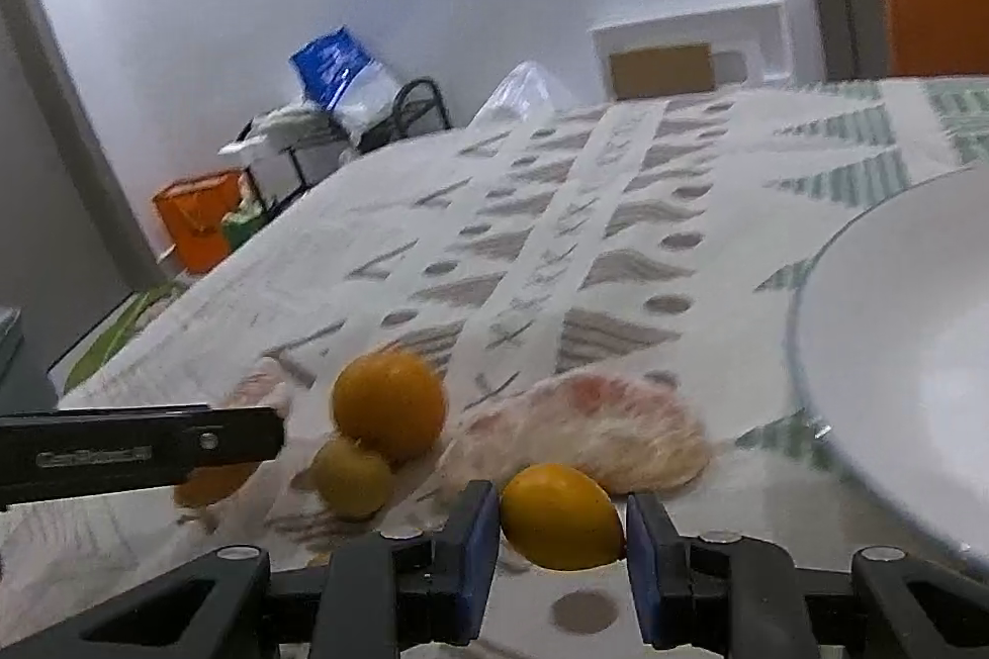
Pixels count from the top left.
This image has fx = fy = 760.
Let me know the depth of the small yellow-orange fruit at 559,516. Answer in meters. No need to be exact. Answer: 0.13
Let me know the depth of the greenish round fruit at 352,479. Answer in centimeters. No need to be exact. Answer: 24
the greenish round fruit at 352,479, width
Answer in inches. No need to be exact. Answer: 1
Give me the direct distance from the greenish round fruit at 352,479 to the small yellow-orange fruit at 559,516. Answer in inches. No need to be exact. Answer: 5
